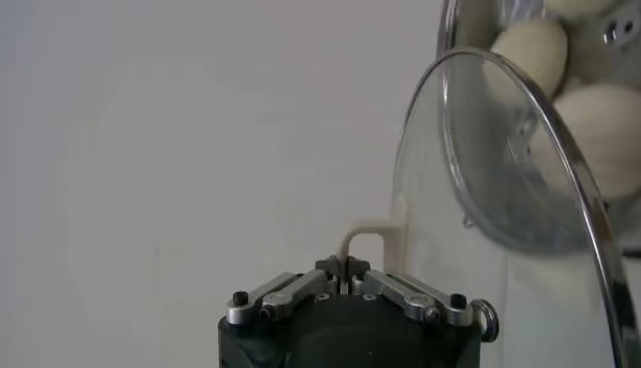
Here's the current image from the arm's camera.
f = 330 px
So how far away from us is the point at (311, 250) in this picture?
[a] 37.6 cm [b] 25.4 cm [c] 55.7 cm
[c]
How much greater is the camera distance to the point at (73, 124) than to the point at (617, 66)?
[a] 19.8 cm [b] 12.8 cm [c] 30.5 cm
[c]
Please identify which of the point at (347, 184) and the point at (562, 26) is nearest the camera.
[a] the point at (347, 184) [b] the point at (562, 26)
[b]
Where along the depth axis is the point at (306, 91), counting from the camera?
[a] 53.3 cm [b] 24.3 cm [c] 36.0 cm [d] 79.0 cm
[a]
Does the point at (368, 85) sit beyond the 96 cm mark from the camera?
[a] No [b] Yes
[a]
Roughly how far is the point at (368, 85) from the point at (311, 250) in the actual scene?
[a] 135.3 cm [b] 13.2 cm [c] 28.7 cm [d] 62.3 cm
[c]
